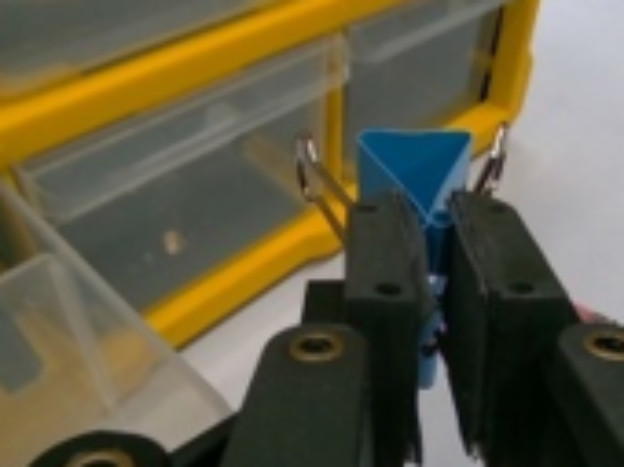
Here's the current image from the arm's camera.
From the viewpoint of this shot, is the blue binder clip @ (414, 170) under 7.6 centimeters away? No.
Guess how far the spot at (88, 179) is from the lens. Approximately 18.7 centimeters.
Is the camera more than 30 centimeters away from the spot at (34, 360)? No.
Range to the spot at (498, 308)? The camera is 7.8 centimeters from the spot at (498, 308).
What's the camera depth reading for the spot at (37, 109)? Roughly 17.3 centimeters.
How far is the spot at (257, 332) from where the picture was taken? Maybe 26.8 centimeters.
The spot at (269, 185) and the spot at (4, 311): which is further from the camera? The more distant is the spot at (269, 185).
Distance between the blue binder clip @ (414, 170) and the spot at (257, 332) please Roughly 13.4 centimeters.
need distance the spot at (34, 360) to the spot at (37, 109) Approximately 6.5 centimeters.
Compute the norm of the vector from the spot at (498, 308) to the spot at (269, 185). Somewhere around 18.8 centimeters.
